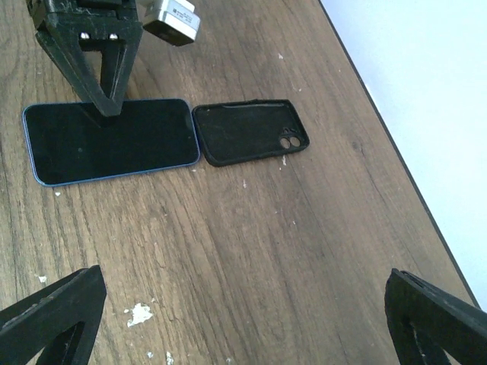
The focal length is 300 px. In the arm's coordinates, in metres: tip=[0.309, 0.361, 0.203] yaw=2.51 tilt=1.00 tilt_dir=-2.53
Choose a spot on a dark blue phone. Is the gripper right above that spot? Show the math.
Dark blue phone: pixel (77, 144)
Spot straight below the gripper: (144, 317)
Offset right in the image ≈ -0.083 m
Offset up in the image ≈ 0.137 m
Image right, in the arm's axes = (cos(yaw), sin(yaw)) = (cos(2.51), sin(2.51)) = (-0.807, 0.590)
Image up, in the arm's axes = (-sin(yaw), cos(yaw)) = (-0.590, -0.807)
Move = offset right * image right + offset up * image up = -0.083 * (-0.807, 0.590) + 0.137 * (-0.590, -0.807) = (-0.014, -0.160) m
New position = tip + move = (0.309, 0.361) + (-0.014, -0.160) = (0.295, 0.201) m
Length of the move = sqrt((-0.014)^2 + (-0.160)^2) = 0.161 m
Lined up (within 0.02 m)? 0.161 >= 0.02, so no
